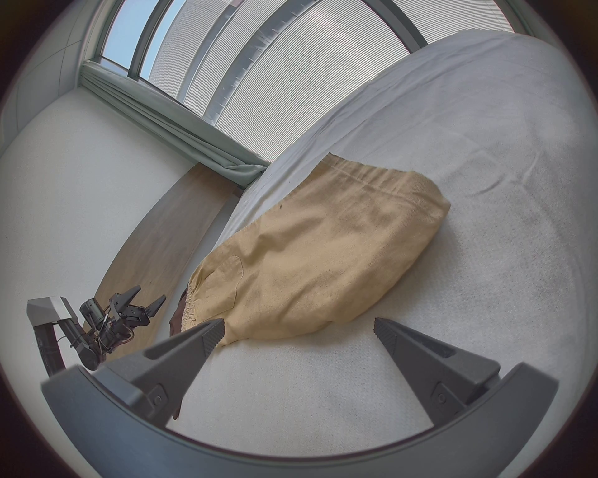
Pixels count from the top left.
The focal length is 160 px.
the spot at (398, 166) or the spot at (221, 116) nearer to camera the spot at (398, 166)
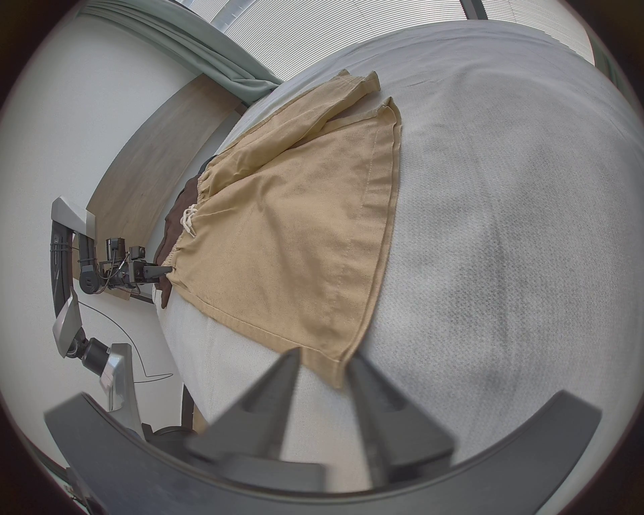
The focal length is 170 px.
the spot at (376, 164) or the spot at (309, 354) nearer to camera the spot at (309, 354)
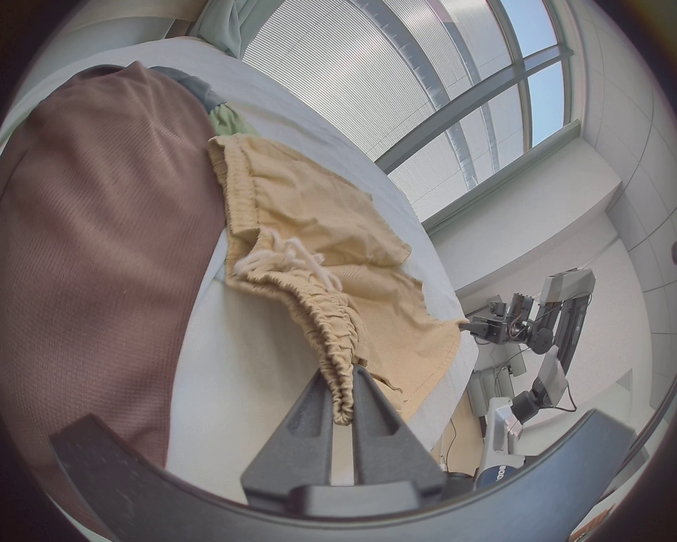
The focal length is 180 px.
the spot at (412, 195) or the spot at (225, 205) nearer to camera the spot at (225, 205)
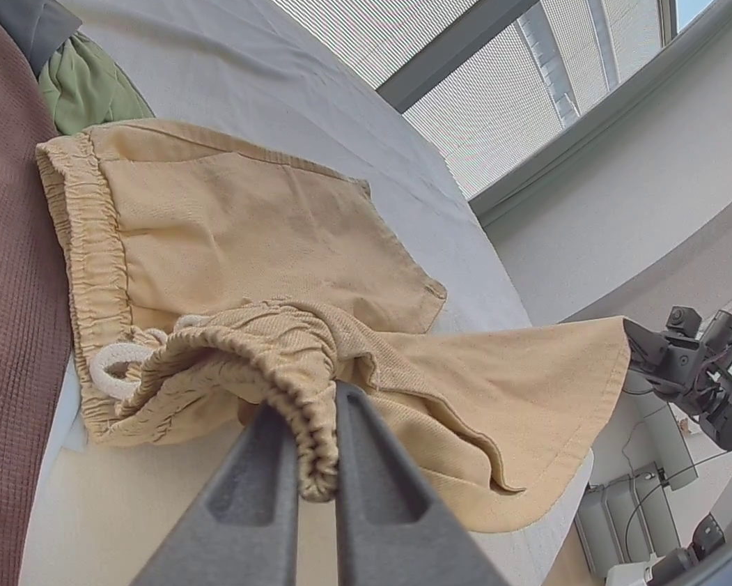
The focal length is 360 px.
the spot at (518, 280) or the spot at (401, 145) nearer to camera the spot at (401, 145)
